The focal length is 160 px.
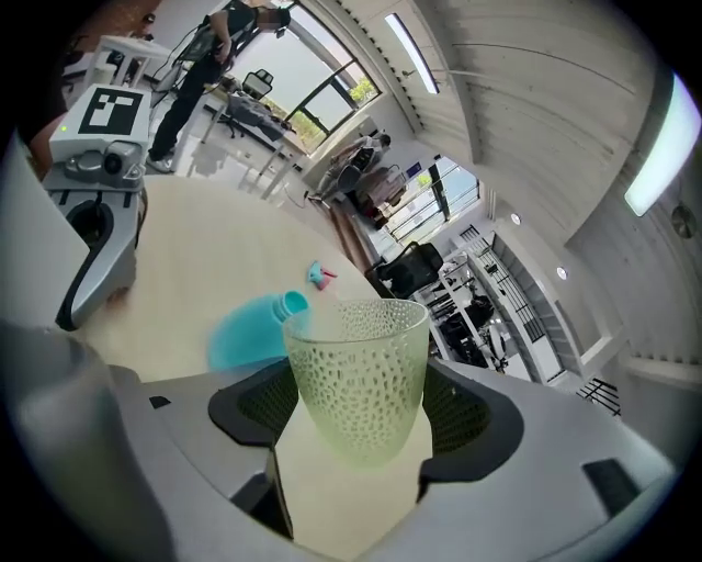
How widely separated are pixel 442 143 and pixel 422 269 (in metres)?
3.13

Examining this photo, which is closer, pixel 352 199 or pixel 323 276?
pixel 323 276

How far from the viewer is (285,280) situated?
29.7 cm

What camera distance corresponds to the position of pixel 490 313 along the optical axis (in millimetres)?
2216

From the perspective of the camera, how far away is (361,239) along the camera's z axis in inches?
126.57

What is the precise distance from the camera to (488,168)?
2.04 meters

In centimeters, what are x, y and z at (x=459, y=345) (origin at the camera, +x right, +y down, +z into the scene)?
(157.2, 103.1, 225.0)

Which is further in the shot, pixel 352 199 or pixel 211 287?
pixel 352 199

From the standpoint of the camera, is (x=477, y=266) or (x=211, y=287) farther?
(x=477, y=266)

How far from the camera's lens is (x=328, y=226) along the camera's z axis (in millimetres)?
2844

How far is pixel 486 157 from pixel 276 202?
11.318 ft

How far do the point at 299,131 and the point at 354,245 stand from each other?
2900mm

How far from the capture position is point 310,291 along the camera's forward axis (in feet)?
1.10

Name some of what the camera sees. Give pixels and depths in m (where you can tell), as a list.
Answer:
- bottle (248,329): 0.111 m
- cup (358,374)

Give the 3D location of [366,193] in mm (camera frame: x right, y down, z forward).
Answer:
(243, -2365, 4281)

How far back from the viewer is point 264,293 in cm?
24.4

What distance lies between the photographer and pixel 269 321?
109mm

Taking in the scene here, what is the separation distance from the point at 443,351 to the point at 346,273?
5.503 feet
